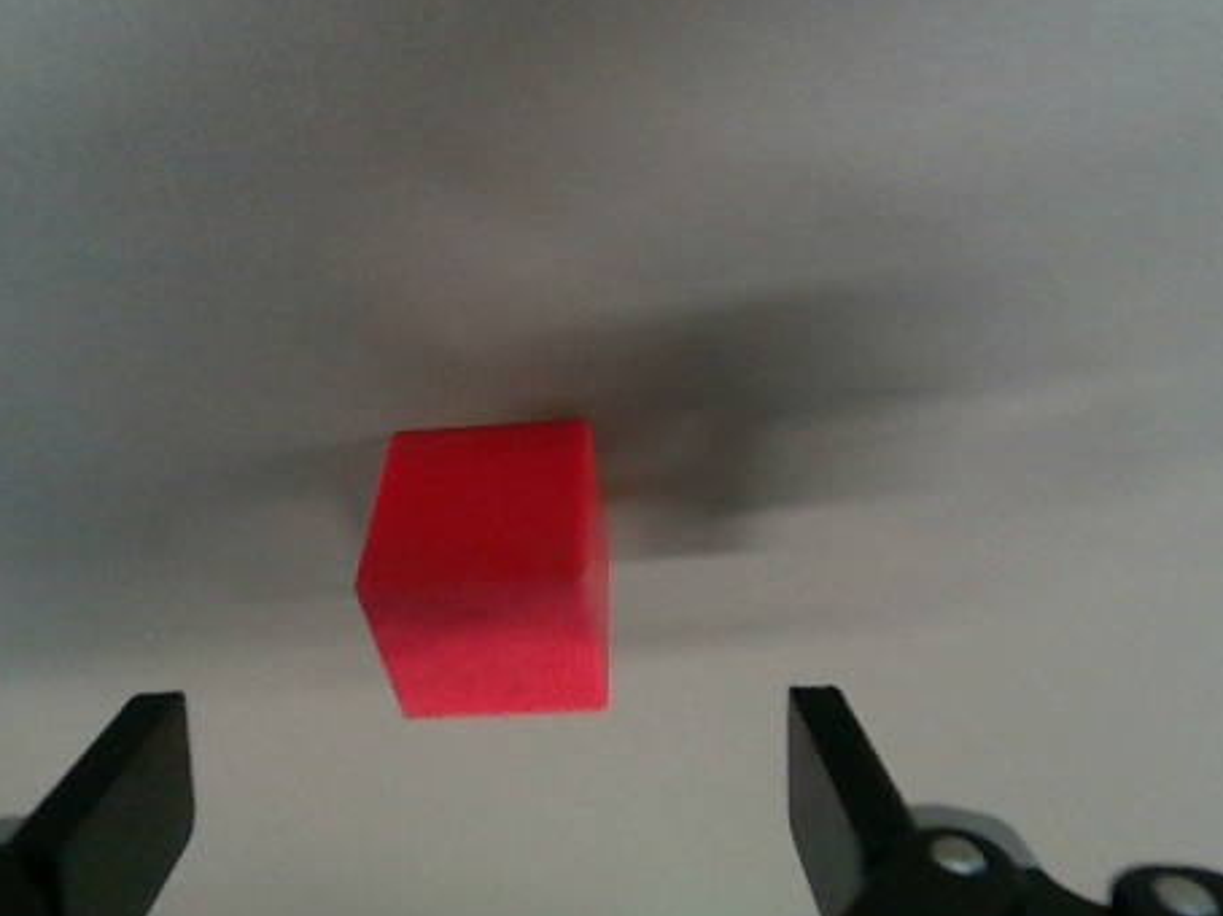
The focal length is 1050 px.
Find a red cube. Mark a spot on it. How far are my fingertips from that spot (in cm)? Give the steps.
Where the fingertips would meet: pixel (490, 707), depth ≈ 16.4 cm
Red cube: pixel (483, 564), depth ≈ 16.1 cm
Ahead = object depth − fingertip depth = 16.1 − 16.4 = -0.3 cm
Right of the fingertips ≈ -0.1 cm
Down from the fingertips ≈ -2.3 cm
Straight-line distance = √(ahead² + right² + down²) = √((-0.3)² + (-0.1)² + (-2.3)²) = 2.3 cm
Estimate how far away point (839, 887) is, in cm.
11.9
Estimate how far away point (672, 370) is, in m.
0.174
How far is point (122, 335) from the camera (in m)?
0.173
